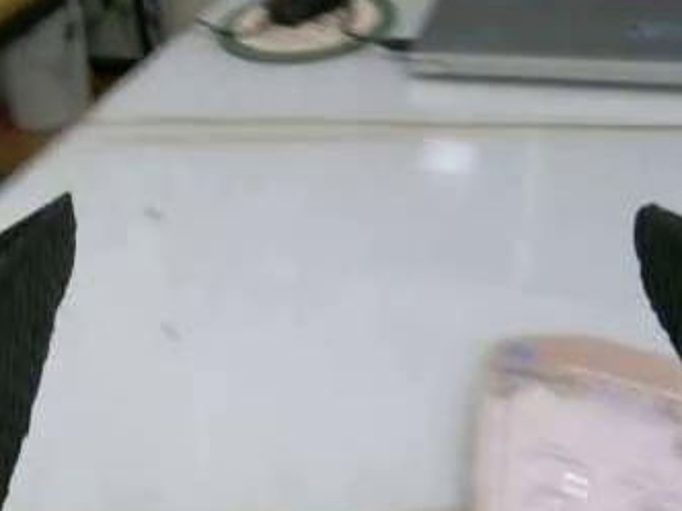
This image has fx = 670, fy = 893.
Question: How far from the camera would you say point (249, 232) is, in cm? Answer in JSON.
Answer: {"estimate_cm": 48.3}

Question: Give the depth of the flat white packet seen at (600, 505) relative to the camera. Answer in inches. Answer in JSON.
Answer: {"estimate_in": 11.8}

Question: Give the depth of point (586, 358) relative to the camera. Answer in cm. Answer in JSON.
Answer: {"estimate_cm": 36.3}

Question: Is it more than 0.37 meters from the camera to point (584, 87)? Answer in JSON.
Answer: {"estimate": true}

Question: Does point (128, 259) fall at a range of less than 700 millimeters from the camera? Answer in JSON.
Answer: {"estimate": true}

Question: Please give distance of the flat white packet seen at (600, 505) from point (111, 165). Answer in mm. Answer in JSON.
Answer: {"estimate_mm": 439}

